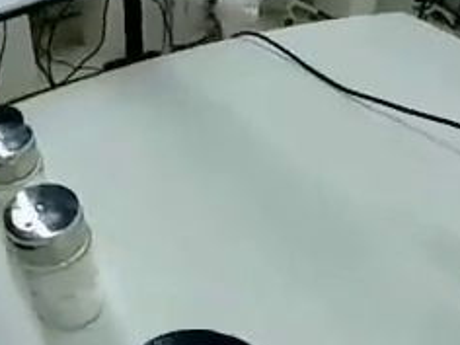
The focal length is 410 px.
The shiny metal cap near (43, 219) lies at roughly 0.20 metres from the camera.
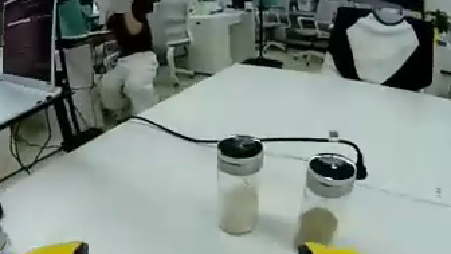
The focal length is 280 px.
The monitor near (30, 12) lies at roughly 0.58 metres from the camera.
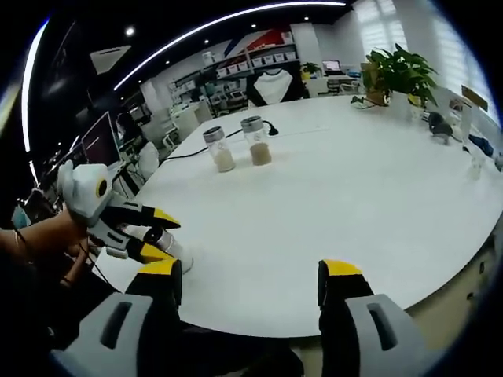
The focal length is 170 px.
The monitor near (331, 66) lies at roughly 2.16 metres from the camera.
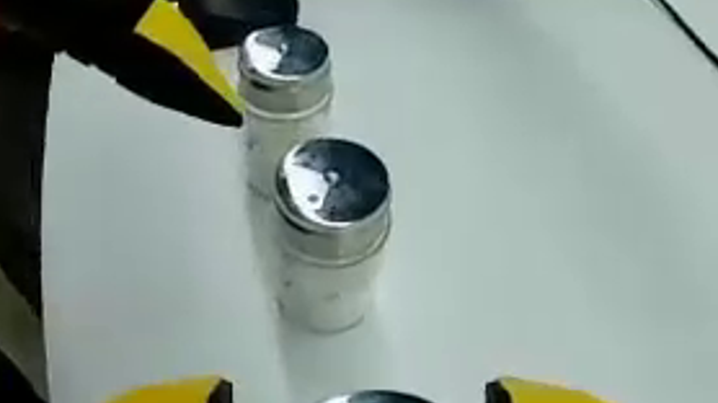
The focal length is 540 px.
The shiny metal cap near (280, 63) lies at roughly 0.24 metres from the camera.
